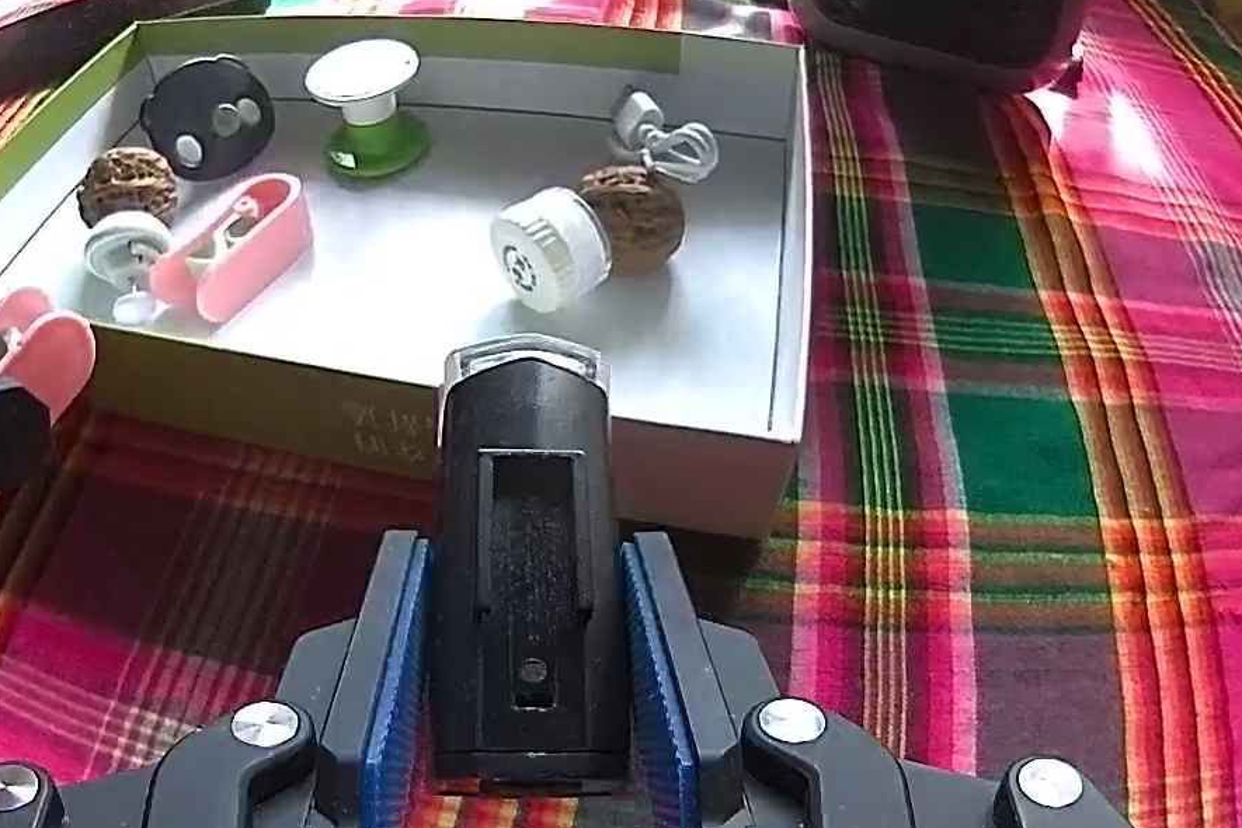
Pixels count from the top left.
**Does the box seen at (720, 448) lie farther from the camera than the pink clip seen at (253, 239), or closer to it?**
Closer.

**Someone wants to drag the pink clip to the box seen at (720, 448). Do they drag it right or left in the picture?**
Right.

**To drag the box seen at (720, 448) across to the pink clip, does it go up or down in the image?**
Up.

